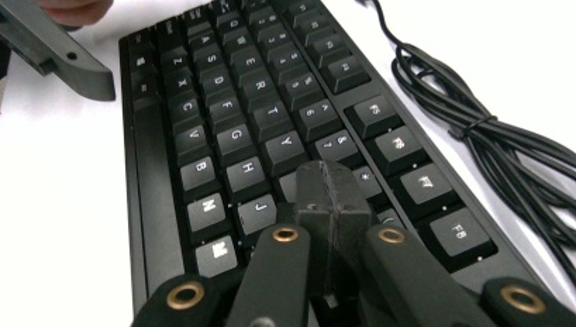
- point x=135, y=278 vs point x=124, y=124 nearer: Point x=135, y=278
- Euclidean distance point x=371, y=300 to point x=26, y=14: 6.2 inches
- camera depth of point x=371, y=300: 2.7 inches
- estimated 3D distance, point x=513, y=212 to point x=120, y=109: 8.2 inches
